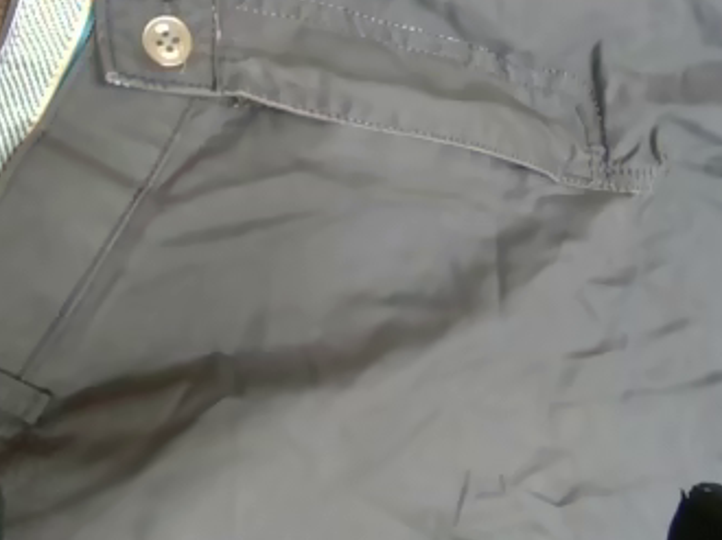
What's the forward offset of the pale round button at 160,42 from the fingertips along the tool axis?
6.5 inches
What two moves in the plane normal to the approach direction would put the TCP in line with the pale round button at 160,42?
2.3 inches left; 1.3 inches up
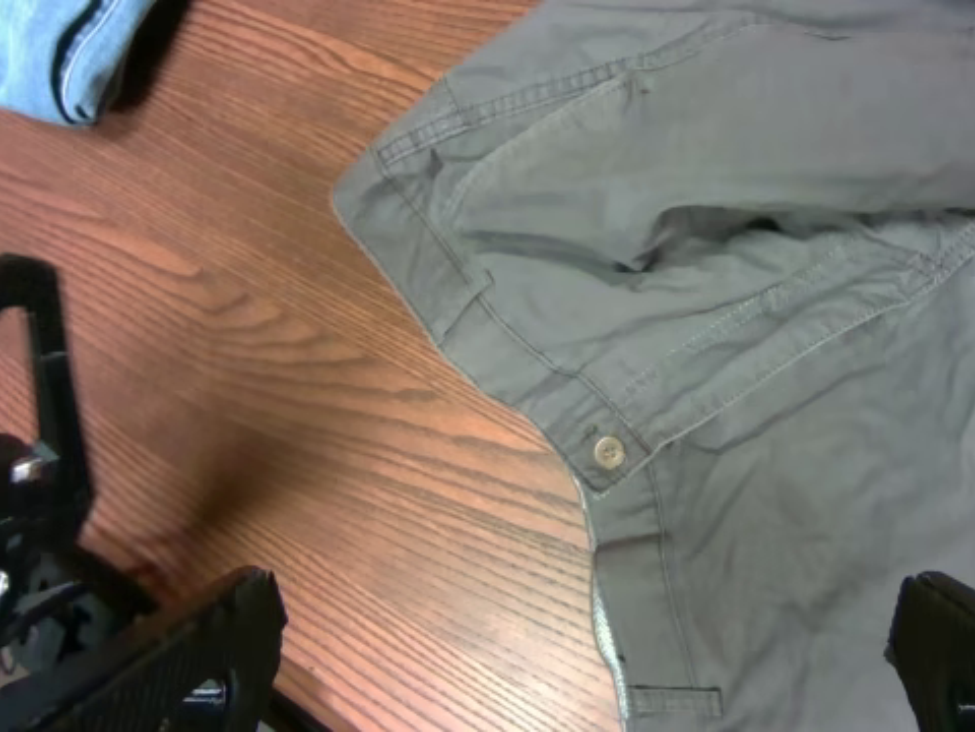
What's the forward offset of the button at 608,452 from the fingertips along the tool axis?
7.9 inches
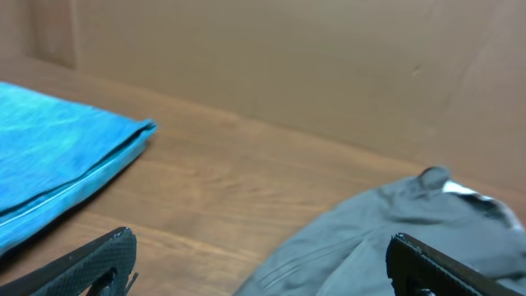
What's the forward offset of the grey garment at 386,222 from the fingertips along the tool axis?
8.5 inches
